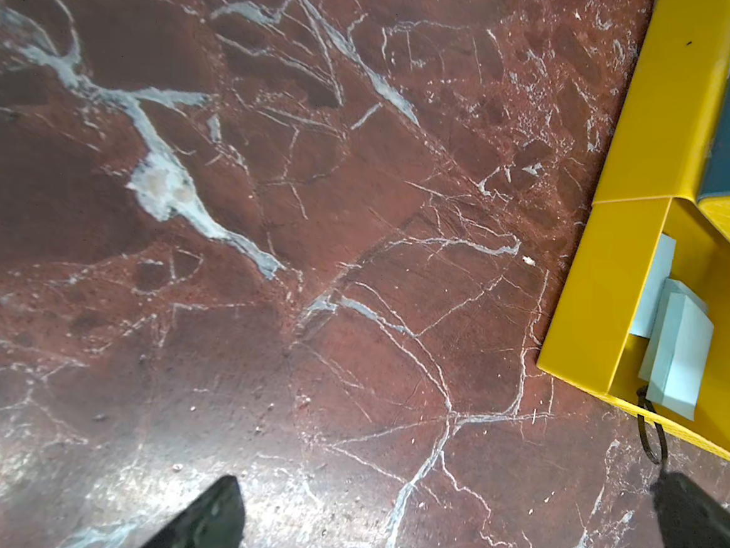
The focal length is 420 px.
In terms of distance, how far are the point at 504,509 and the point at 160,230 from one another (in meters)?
0.25

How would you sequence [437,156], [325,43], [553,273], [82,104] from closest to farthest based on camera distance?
[82,104] < [325,43] < [437,156] < [553,273]

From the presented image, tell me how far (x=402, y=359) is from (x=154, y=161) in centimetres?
14.4

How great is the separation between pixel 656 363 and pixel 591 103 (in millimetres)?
190

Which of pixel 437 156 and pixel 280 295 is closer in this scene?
pixel 280 295

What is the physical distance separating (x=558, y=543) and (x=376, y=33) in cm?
33.5

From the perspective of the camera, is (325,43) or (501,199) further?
(501,199)

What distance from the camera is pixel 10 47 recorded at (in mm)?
172

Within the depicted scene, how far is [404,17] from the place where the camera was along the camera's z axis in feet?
0.73

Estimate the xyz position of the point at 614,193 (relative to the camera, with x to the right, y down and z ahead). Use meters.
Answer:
(0.170, -0.051, 0.257)

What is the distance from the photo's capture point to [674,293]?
28.9cm

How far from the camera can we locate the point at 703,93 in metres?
0.22

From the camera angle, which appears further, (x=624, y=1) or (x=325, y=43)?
(x=624, y=1)

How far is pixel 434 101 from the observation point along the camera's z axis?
0.761ft

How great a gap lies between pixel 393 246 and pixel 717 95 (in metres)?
0.22

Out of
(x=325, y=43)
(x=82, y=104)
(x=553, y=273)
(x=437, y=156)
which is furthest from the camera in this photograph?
(x=553, y=273)

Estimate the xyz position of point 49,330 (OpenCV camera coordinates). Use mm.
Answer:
(-112, 19, 183)

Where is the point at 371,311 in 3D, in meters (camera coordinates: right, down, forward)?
(0.006, 0.018, 0.227)

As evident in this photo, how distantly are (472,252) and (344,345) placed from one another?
0.09 metres

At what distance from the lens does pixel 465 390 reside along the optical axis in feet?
0.83

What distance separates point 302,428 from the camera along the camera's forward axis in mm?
218

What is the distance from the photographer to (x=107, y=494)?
0.19 meters

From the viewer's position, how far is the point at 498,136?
0.25 meters
